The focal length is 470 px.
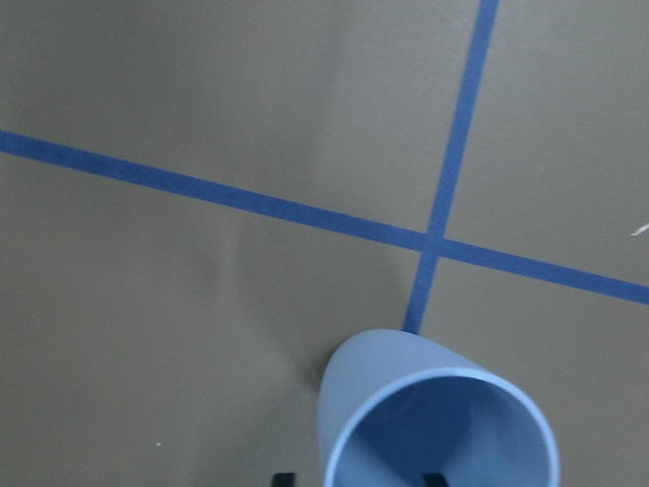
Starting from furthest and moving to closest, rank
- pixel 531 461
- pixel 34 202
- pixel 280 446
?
pixel 280 446
pixel 34 202
pixel 531 461

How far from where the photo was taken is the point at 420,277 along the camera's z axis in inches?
9.96

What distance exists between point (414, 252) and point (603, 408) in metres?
0.147

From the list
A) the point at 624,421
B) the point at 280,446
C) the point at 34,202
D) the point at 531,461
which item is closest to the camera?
the point at 531,461

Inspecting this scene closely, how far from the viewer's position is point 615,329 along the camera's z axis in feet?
0.881

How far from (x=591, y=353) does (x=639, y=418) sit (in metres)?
0.052

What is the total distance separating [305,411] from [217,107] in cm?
16.3

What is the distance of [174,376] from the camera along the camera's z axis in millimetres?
242

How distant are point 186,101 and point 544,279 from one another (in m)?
0.212

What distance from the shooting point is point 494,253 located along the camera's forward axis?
25.7 centimetres

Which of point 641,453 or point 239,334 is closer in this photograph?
point 239,334

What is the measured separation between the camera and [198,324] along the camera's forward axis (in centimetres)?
24.1

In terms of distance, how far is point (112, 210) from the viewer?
23.2cm

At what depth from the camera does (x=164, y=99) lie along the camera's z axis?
0.231 m

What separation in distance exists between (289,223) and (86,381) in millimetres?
129

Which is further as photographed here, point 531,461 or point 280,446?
point 280,446

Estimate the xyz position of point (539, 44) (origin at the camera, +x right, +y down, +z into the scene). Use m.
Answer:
(0.114, -0.108, 0.251)

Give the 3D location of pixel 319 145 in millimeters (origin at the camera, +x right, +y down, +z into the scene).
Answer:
(-3, -52, 241)

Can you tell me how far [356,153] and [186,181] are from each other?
0.087m

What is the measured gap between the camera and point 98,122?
228 mm

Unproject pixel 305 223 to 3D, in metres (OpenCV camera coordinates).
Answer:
(-0.010, -0.012, 0.244)

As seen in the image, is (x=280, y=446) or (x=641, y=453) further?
(x=641, y=453)

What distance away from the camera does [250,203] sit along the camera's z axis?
240mm
